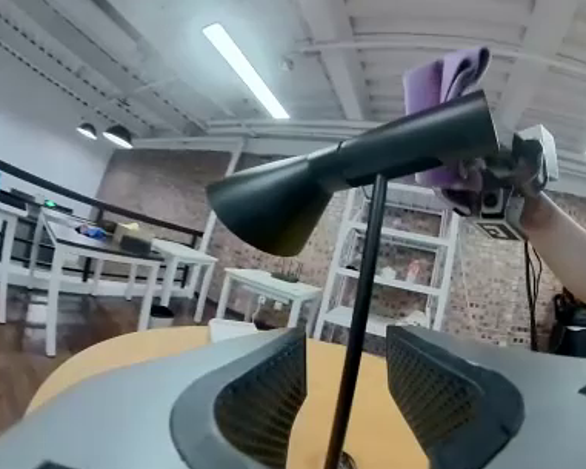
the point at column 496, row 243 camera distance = 182 centimeters.
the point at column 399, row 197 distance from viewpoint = 209 centimeters.
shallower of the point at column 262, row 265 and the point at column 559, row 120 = The point at column 559, row 120.
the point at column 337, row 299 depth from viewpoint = 249 centimeters.
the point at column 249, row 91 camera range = 281 centimeters.
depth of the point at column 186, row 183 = 406 centimeters.
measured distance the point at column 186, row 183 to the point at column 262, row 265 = 220 centimeters.
